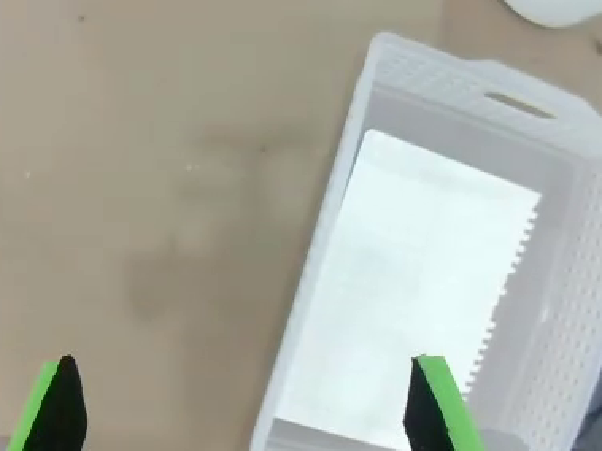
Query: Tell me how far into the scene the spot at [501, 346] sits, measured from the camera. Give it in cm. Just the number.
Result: 40.8
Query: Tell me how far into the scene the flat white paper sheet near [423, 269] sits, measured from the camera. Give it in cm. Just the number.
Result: 39.3
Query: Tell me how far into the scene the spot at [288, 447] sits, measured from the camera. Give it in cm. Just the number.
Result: 39.3
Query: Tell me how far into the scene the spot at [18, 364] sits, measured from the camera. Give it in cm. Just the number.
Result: 36.8
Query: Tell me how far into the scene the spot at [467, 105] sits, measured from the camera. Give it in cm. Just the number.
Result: 36.6
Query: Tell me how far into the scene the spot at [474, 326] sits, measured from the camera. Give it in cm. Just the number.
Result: 40.3
